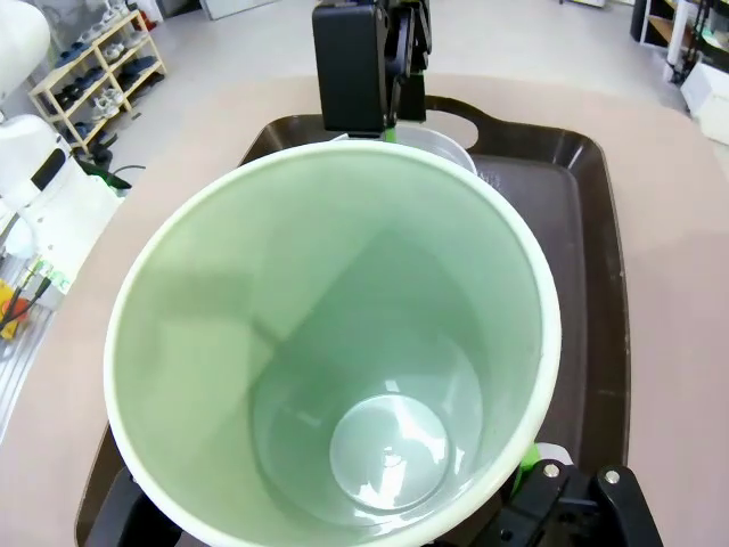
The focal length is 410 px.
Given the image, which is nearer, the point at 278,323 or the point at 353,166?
the point at 353,166

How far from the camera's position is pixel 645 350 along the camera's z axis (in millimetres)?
213

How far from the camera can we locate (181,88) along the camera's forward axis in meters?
2.416

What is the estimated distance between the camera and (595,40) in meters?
2.038

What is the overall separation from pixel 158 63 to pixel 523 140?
3.159 meters

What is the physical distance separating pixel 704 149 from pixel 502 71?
1915 mm

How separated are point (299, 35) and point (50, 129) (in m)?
2.688

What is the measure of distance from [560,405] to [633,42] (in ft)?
9.745

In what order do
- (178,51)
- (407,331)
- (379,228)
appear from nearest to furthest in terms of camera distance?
(379,228) < (407,331) < (178,51)

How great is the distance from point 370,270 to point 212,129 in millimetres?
374

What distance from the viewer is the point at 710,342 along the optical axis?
0.673 ft

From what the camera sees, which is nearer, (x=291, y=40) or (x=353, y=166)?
(x=353, y=166)

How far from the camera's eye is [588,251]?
0.827 ft

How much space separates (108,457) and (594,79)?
2.399 metres

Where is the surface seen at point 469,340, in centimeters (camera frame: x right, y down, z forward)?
(3.2, 1.8, 12.9)

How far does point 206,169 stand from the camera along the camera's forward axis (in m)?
0.376

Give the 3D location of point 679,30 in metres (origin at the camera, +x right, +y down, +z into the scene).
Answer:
(1.666, -1.359, 1.449)

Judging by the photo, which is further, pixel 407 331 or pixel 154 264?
pixel 407 331

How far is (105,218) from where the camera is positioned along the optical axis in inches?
19.36

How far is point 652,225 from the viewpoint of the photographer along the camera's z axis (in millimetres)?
261

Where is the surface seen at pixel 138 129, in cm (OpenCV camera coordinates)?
(-146.8, -97.9, 222.0)

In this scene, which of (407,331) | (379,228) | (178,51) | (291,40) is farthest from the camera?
(178,51)

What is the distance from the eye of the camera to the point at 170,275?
0.331 feet
